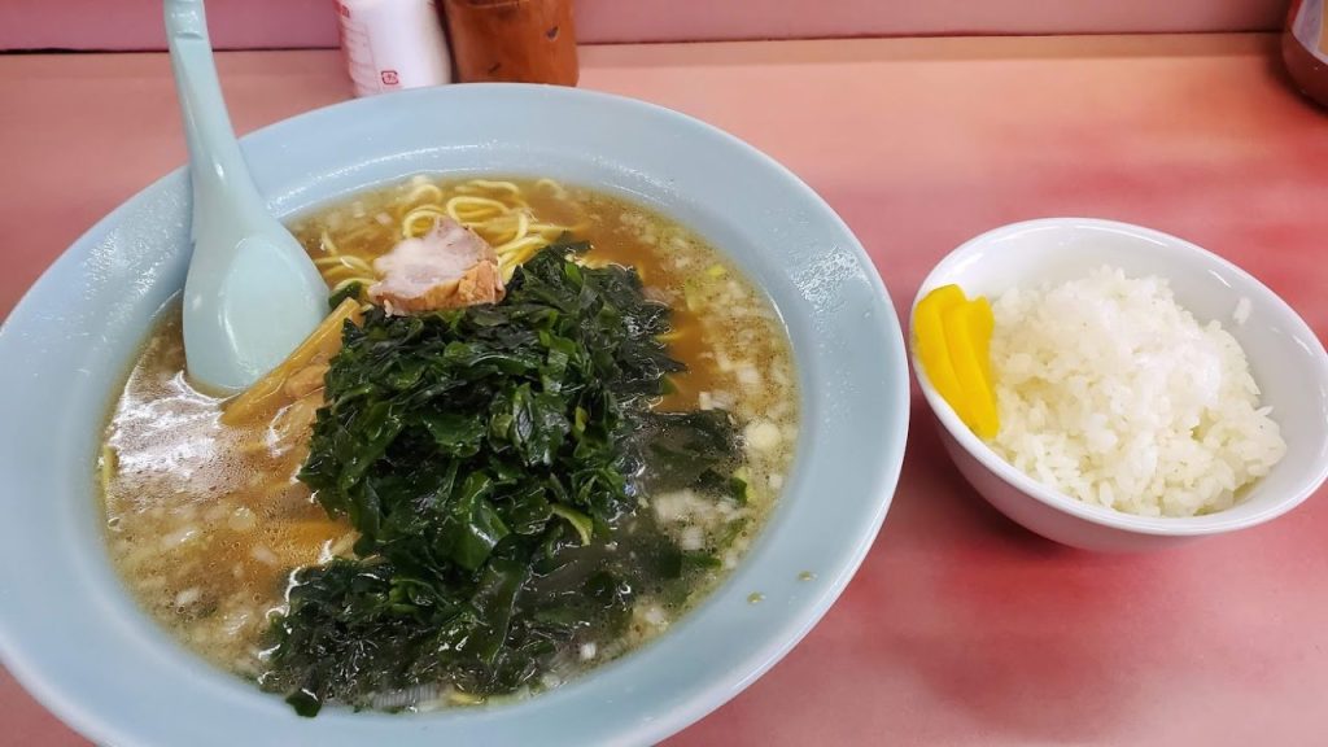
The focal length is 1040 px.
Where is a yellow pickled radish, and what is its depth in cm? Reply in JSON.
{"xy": [973, 365], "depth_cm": 26.9}
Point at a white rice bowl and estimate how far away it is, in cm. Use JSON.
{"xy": [1126, 397], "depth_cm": 26.1}
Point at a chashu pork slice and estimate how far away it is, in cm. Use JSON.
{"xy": [437, 271], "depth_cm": 32.3}
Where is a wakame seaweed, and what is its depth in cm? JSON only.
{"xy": [490, 488], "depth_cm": 26.1}
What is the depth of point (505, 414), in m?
0.27
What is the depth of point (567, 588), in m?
0.26
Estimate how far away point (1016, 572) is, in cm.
27.4
